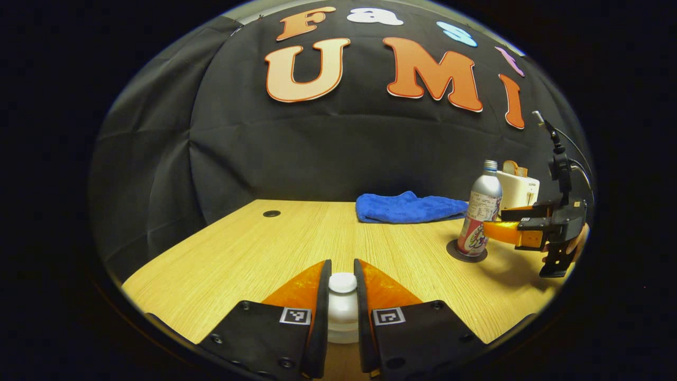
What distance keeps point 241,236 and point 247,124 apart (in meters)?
0.438

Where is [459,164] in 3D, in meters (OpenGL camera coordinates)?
(0.425, 0.119, -0.476)

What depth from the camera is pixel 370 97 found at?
42.9cm

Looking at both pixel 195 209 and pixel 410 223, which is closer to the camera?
pixel 410 223

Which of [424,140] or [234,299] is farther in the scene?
[424,140]

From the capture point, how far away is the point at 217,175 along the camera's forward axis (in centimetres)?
54.1

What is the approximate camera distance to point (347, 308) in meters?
0.083

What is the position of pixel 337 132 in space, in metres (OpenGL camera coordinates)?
(-0.004, 0.219, -0.494)

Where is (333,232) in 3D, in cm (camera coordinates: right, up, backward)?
(-1.3, -10.2, -38.5)

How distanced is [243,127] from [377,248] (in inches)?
23.96

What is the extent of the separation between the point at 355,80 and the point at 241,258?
0.600 meters

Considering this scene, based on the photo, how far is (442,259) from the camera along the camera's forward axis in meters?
0.245

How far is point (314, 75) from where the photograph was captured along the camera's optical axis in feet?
1.374

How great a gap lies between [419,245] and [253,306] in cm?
32.8

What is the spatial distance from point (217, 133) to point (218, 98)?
0.169 metres

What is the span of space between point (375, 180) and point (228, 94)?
2.224ft

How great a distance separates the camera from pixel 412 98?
40.4 cm

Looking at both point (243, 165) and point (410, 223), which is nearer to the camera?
point (410, 223)

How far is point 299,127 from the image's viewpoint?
49.8 centimetres

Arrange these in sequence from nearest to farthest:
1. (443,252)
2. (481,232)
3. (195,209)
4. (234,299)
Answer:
(234,299)
(481,232)
(443,252)
(195,209)

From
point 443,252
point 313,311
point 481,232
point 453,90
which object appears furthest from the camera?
point 453,90

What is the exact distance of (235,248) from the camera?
0.936ft

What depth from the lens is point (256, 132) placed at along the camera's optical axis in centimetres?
50.8
